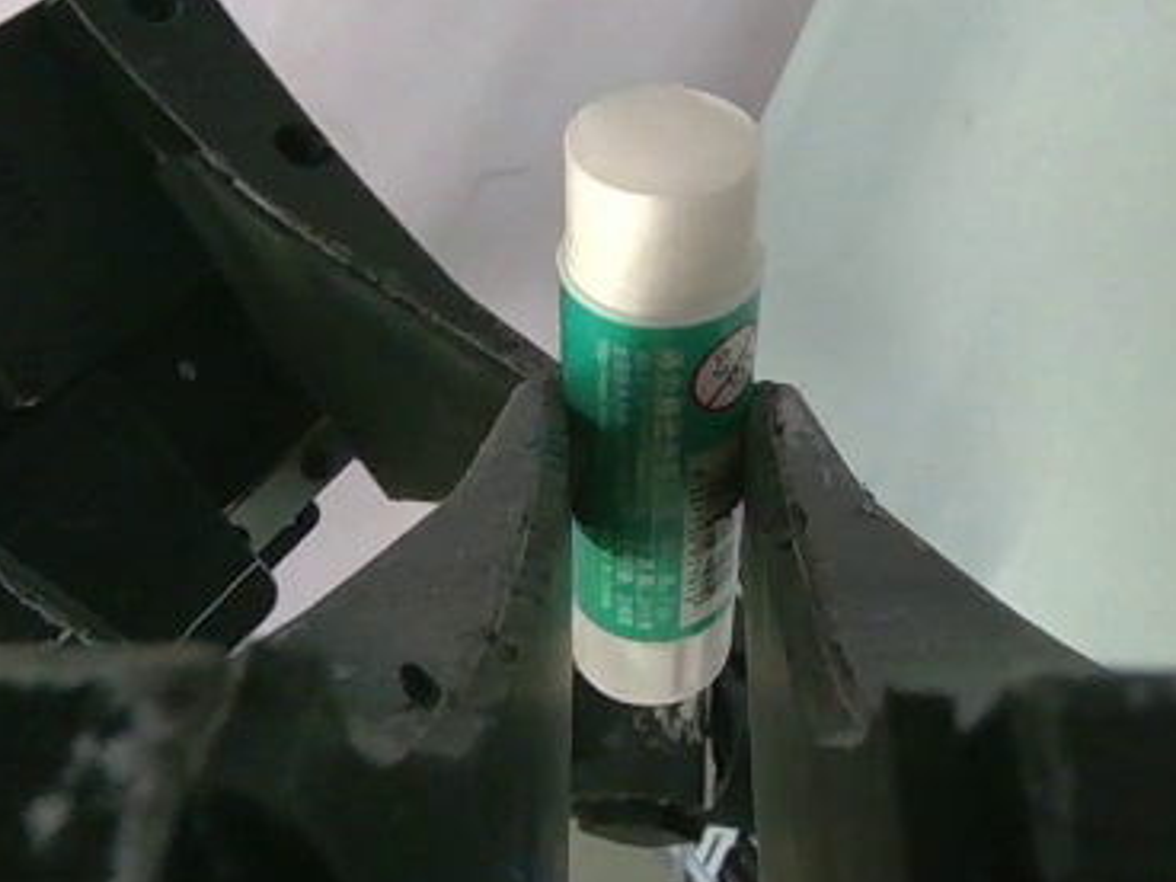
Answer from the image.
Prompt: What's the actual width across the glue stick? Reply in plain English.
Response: I'd estimate 1.7 cm.

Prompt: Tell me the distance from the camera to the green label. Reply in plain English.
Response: Estimated at 12.0 cm.

